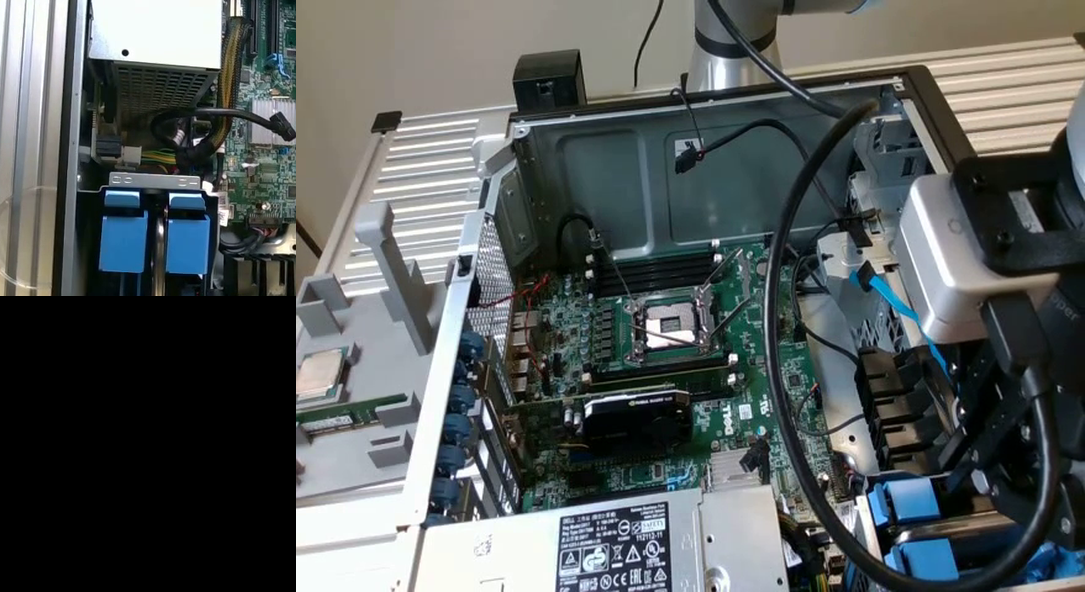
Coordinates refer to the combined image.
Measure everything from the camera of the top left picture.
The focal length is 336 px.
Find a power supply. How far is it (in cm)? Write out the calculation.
Position in the image: (155, 18)
Edge pixels: (89, 42), (220, 42)
Apparent size = 220 - 89 = 131 px
Actual size ≈ 6.2 cm
Distance = focal length · actual size / apparent size = 336 · 6.2 / 131 = 15.9 cm
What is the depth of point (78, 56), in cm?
14.9
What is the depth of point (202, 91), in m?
0.20
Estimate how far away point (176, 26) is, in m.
0.16
